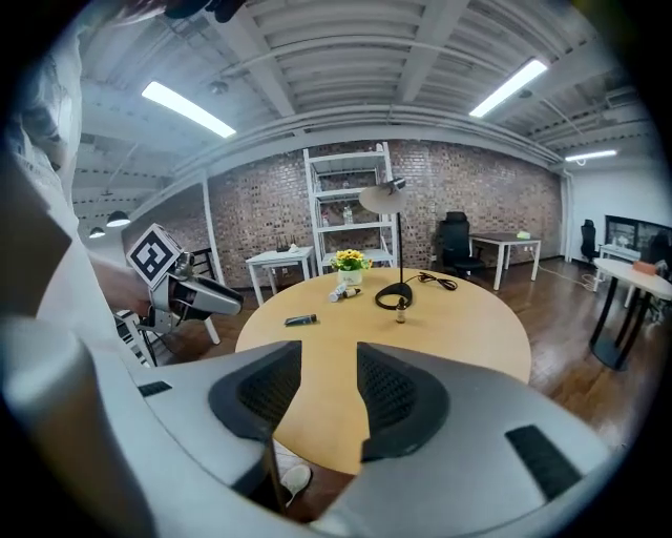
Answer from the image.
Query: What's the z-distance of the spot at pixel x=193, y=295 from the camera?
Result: approximately 20 cm
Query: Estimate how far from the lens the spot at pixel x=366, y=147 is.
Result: approximately 217 cm
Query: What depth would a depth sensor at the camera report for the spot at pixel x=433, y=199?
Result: approximately 224 cm
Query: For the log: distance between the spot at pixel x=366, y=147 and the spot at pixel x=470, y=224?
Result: approximately 223 cm
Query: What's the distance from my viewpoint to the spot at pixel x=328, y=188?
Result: approximately 238 cm
